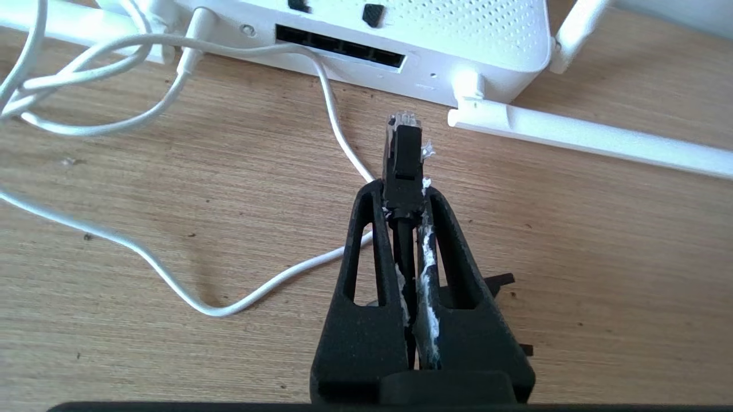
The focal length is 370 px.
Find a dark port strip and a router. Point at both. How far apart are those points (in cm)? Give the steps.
Dark port strip: pixel (340, 46), depth: about 15.9 cm
Router: pixel (435, 51), depth: about 15.2 cm
Gap across the image: about 4.0 cm
Depth gap = 15.9 - 15.2 = 0.7 cm
Distance = sqrt(gap across the image^2 + depth gap^2) = sqrt(4.0^2 + 0.7^2) = 4.1 cm
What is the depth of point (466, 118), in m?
0.156
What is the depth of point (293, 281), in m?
0.142
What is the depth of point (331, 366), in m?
0.071
